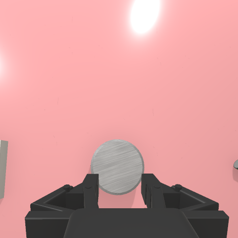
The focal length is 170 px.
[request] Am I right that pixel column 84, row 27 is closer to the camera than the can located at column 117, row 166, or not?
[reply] No.
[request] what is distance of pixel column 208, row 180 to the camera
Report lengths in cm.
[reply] Roughly 30.6 cm.
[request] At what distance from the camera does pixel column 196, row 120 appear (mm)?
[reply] Roughly 327 mm.
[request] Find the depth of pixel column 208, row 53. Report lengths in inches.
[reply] Roughly 14.3 in.
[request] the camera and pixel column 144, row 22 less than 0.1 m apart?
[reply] No.
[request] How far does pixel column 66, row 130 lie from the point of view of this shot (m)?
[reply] Roughly 0.297 m.
